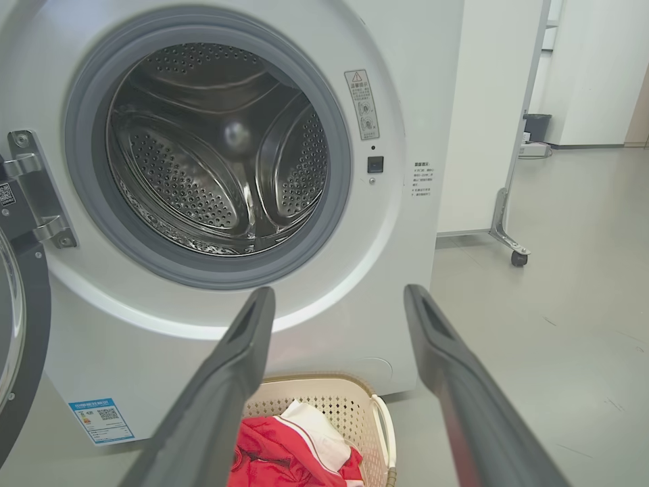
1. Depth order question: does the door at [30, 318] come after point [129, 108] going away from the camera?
No.
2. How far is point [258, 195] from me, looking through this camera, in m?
Approx. 0.469 meters.
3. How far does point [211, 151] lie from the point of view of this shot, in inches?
Approx. 17.5 inches.
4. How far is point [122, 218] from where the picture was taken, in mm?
Approx. 416 millimeters.
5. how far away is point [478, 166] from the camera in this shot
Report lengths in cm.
Approx. 106.0 centimeters.
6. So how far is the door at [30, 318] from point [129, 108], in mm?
Approx. 259 millimeters.
